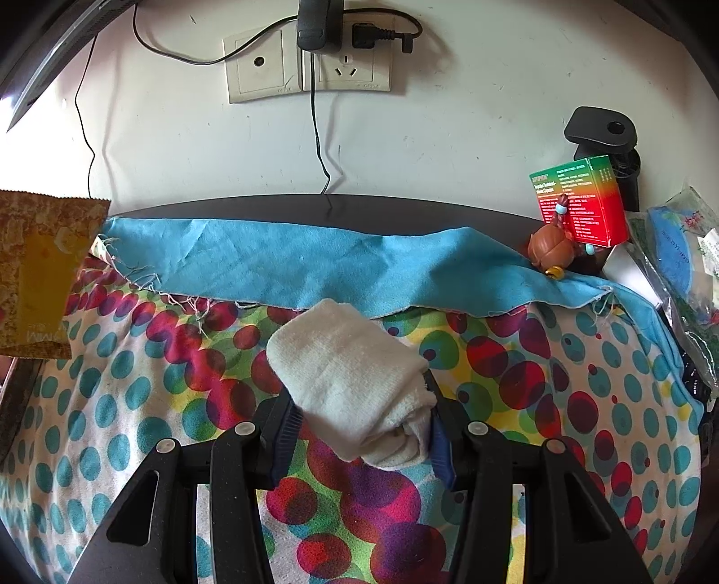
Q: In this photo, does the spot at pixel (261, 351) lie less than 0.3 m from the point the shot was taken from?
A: yes
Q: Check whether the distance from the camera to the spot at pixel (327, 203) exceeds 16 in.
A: no
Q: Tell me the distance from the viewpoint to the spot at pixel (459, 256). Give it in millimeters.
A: approx. 171 mm
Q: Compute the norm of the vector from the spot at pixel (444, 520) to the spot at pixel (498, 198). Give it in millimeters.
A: approx. 305 mm
